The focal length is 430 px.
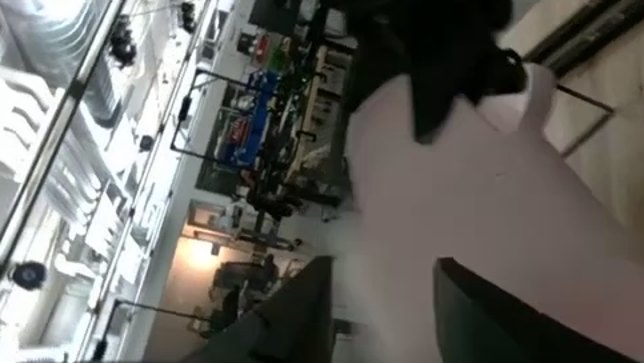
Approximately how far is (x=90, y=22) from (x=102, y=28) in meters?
0.095

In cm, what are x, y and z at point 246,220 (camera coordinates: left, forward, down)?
(79.9, 463.1, 42.2)

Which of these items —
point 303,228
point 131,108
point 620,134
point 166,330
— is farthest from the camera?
point 303,228

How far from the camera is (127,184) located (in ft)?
14.524

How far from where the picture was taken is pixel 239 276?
4.475m

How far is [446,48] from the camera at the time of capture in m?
0.230

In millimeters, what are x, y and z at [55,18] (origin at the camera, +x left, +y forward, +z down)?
(1765, 3017, -1080)

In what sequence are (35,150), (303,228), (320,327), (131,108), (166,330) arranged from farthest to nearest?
(303,228), (131,108), (166,330), (35,150), (320,327)

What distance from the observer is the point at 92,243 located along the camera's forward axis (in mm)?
4208

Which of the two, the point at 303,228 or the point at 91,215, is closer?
the point at 91,215

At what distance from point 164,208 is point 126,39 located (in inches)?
65.51

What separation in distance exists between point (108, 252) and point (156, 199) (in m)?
0.675

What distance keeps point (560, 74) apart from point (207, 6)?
4.869 meters

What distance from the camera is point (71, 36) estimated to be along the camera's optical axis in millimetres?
3177

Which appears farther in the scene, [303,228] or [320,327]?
[303,228]

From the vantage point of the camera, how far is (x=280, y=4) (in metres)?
4.202

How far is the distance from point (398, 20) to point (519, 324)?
0.676 feet

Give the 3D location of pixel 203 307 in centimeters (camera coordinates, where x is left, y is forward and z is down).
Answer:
(117.4, 430.4, 125.5)

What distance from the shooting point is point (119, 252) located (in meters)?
4.262

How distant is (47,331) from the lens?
3.917 metres

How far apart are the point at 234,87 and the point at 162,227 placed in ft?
5.468

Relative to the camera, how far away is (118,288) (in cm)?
417.7

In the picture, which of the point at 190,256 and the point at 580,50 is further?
the point at 190,256
